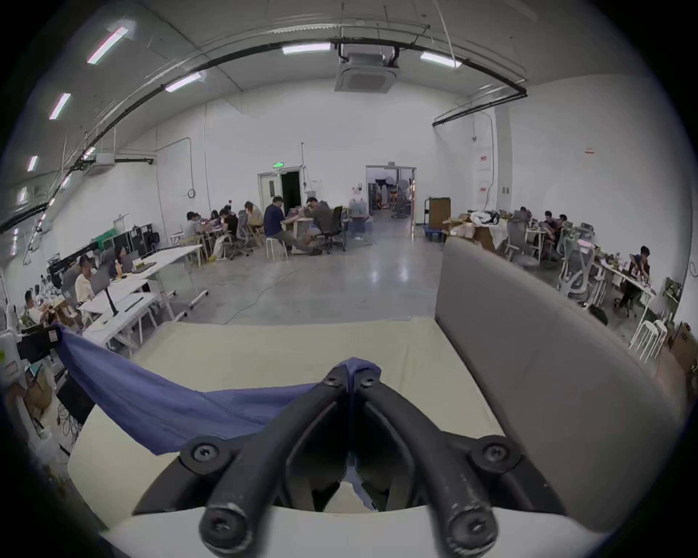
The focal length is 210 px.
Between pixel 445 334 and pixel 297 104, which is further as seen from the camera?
pixel 297 104

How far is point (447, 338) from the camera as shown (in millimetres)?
1002

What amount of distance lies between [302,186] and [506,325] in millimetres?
6563

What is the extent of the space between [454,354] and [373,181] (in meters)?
6.45

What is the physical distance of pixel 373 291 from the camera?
8.658ft

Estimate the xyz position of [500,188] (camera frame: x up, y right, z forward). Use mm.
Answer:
(2983, 4961, 5170)

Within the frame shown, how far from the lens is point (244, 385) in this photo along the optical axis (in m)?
0.76

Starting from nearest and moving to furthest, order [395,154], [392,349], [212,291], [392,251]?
[392,349] → [212,291] → [392,251] → [395,154]

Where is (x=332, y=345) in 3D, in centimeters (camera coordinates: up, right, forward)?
(-33.8, -8.6, 101.8)

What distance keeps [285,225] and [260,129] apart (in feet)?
13.67

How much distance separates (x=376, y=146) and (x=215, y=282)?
5907mm

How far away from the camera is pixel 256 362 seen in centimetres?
89.5

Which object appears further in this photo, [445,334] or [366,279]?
[366,279]

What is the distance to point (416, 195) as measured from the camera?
6.40 meters

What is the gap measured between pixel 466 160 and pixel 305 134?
18.467 ft

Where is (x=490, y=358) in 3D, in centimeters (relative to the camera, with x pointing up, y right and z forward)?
(-30.7, 54.5, 63.8)

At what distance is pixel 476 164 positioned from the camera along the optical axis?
5.82 m

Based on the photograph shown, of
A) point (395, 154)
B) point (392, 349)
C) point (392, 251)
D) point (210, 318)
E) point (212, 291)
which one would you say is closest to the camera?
point (392, 349)

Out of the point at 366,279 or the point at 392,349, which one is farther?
the point at 366,279

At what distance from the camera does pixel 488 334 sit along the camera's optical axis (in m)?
0.66

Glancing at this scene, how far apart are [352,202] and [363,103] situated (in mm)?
3461

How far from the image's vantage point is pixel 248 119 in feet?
15.78

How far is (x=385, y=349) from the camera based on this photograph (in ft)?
3.20
